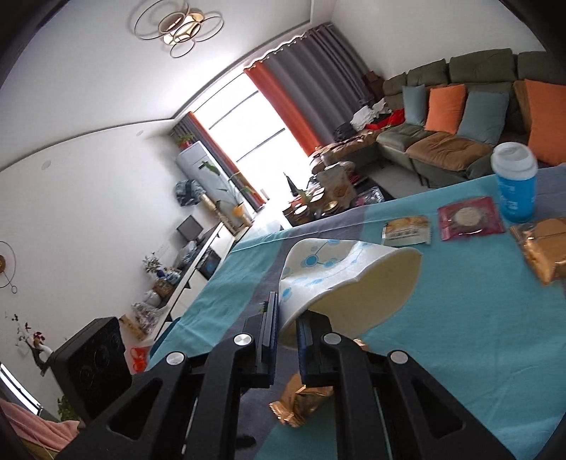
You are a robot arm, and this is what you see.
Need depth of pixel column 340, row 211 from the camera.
0.96 m.
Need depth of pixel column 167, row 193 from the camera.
2.59 m.
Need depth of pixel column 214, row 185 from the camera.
3.09 m.
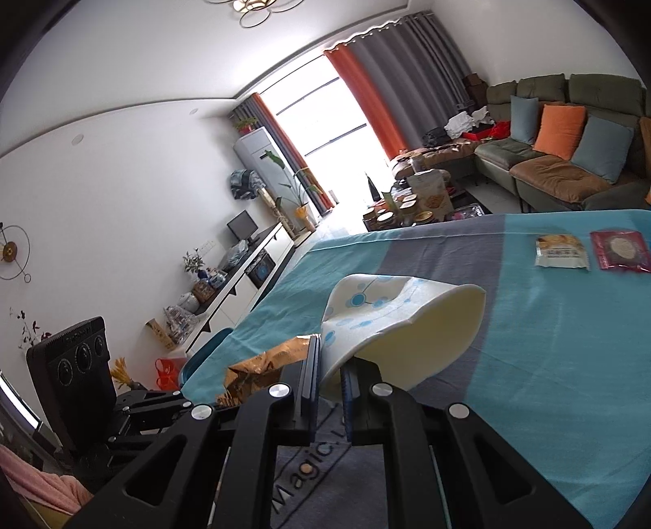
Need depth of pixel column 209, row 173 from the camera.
2.43 m.
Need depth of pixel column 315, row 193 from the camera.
3.38 m.
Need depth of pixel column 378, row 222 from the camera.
1.03 m.
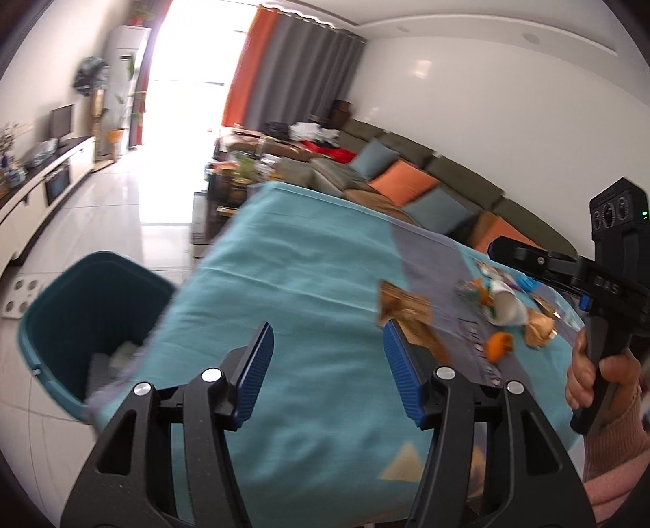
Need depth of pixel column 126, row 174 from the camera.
1.67 m.
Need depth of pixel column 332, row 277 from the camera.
0.23 m.
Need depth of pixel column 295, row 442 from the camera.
0.11 m.
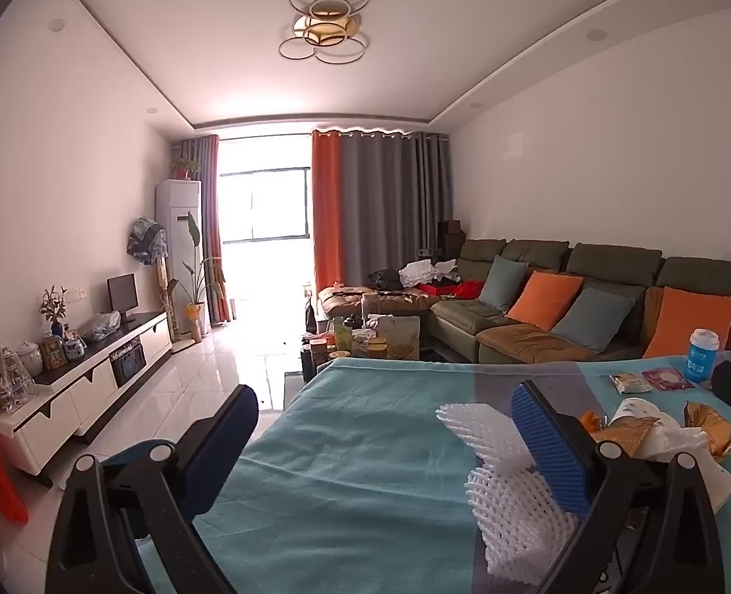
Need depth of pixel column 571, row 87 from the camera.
1.53 m.
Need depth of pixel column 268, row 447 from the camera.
0.27 m.
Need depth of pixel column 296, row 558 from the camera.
0.14 m.
